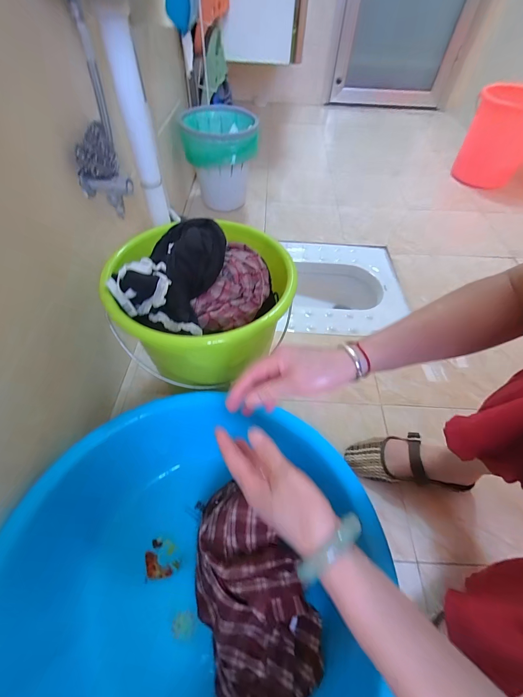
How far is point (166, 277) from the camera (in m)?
0.44
